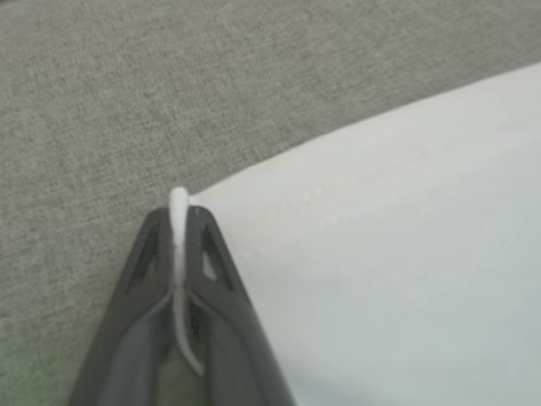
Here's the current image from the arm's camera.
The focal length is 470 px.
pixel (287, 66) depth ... 12.9 centimeters
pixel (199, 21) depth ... 13.7 centimeters
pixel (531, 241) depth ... 11.3 centimeters
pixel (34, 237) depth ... 9.7 centimeters
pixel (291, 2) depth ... 14.4 centimeters
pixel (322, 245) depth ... 10.5 centimeters
